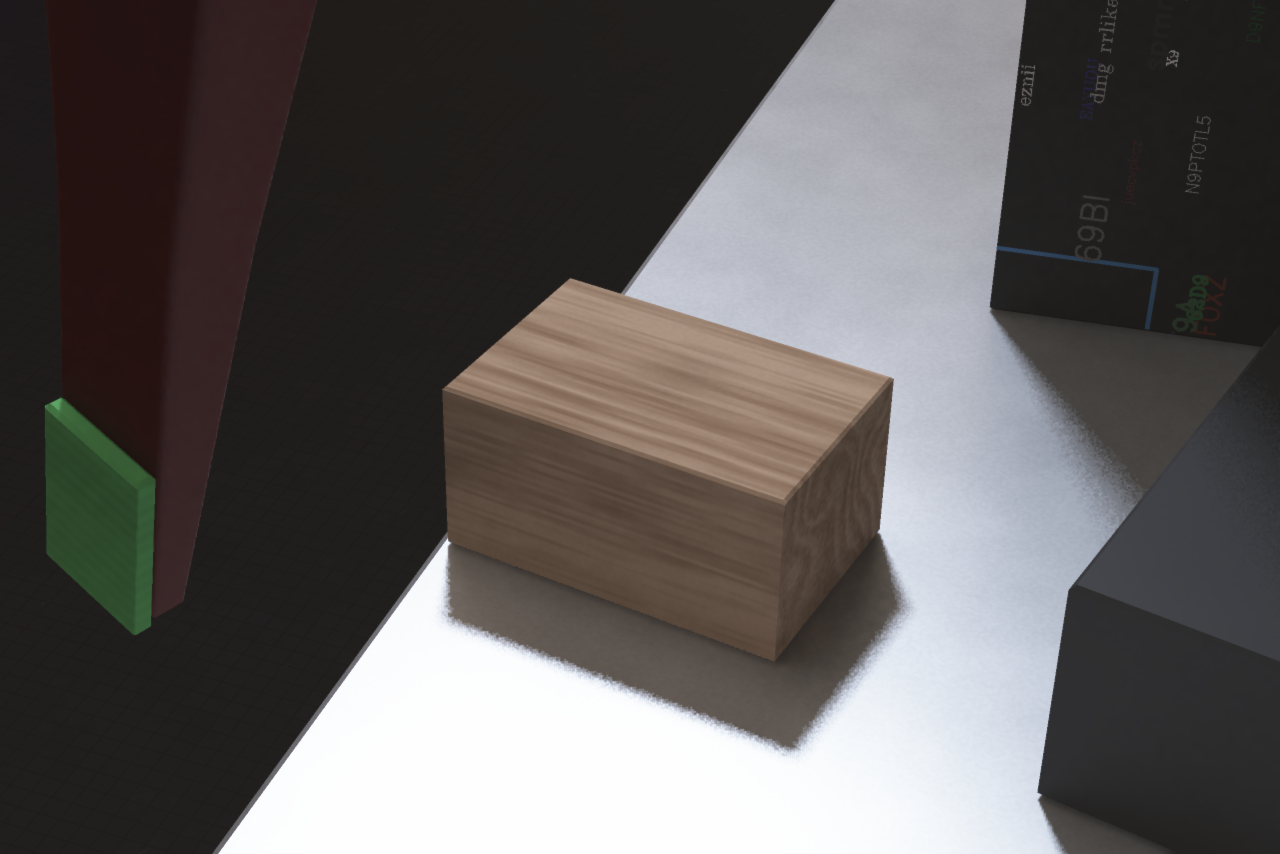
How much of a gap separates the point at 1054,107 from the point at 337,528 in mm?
1276

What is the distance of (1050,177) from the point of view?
0.439m

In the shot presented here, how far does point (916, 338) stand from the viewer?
449mm

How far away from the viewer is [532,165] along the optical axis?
83.24 inches

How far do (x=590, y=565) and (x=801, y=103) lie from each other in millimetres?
184

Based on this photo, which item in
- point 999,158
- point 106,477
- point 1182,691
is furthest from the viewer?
point 999,158

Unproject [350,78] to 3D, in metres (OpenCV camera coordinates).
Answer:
(-0.278, -0.335, 2.252)

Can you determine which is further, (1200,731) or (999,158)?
(999,158)

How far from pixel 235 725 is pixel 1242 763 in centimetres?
123.0

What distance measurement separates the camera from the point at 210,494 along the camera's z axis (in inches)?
66.81

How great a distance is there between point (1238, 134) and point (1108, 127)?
2.3 centimetres

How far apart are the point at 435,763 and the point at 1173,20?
0.614 feet

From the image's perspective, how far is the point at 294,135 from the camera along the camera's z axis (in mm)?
2154

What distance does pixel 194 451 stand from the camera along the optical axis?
0.724ft

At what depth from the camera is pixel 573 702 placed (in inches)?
14.23

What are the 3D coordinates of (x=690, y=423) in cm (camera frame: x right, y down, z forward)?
(0.8, -0.1, 36.8)

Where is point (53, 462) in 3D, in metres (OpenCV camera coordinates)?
(-0.057, 0.003, 0.228)

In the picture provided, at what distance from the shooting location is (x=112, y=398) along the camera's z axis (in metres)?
0.219

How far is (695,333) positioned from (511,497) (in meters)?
0.042

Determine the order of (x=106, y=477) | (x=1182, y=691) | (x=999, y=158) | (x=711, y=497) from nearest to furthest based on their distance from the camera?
(x=106, y=477) < (x=1182, y=691) < (x=711, y=497) < (x=999, y=158)

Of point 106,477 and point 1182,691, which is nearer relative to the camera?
point 106,477

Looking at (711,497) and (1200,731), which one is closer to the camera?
(1200,731)

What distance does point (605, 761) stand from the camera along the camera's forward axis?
351 millimetres
